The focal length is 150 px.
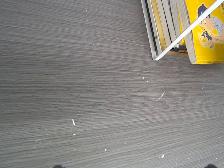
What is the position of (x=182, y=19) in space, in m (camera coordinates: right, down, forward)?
(0.141, -0.119, 0.273)

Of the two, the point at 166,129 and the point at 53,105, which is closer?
the point at 53,105

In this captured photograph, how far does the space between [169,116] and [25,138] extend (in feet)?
0.84

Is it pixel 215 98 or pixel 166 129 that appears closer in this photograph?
pixel 166 129

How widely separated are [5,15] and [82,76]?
14.9cm

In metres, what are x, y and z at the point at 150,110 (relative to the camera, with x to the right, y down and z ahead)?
(0.083, 0.051, 0.290)

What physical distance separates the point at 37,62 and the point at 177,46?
26.2 cm

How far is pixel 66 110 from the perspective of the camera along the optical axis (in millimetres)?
247

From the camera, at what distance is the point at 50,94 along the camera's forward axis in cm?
24.9

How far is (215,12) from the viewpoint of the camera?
0.31 metres

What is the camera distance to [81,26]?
307 mm

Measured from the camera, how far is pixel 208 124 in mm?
324

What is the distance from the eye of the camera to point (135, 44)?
335 mm

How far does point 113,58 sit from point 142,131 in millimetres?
148

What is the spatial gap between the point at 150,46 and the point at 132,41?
0.05 meters

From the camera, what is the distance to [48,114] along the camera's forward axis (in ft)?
0.78

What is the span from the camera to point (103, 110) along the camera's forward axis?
0.865 ft

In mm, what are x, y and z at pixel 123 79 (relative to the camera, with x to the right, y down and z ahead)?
(26, -8, 296)

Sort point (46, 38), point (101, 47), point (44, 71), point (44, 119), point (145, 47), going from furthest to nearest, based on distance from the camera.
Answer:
point (145, 47)
point (101, 47)
point (46, 38)
point (44, 71)
point (44, 119)

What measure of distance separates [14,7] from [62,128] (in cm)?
21.0

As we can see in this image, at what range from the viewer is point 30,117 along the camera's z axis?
231 millimetres

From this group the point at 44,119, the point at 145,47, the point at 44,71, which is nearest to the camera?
the point at 44,119

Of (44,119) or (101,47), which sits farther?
(101,47)
